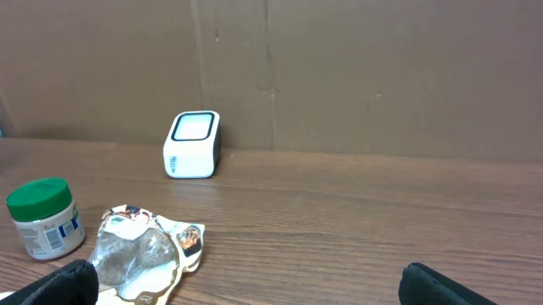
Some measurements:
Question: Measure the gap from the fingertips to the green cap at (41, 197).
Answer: approx. 14.6 inches

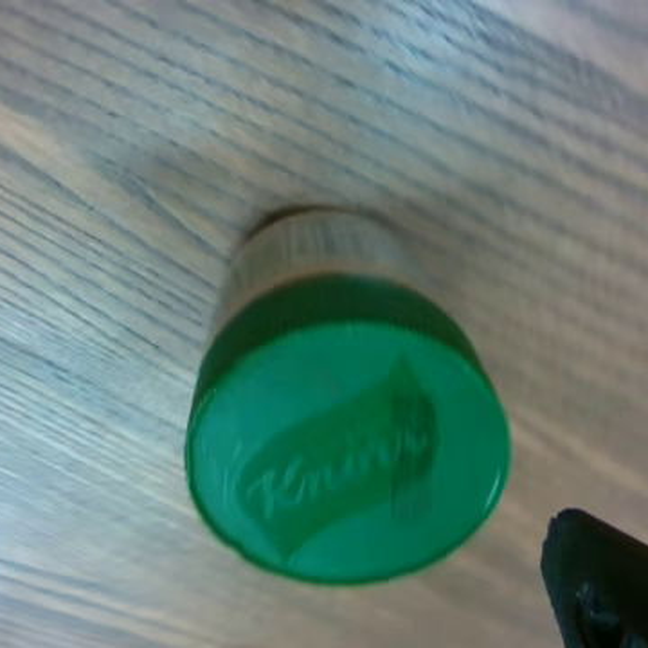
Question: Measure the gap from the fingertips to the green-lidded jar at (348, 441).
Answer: approx. 0.9 inches

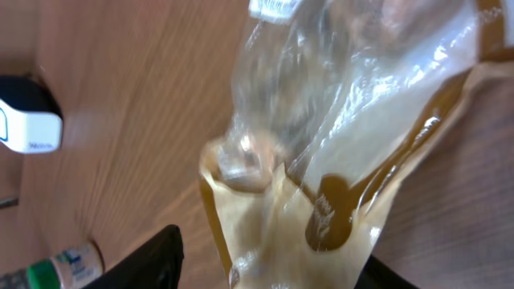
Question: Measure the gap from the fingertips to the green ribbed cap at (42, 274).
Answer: approx. 17.4 inches

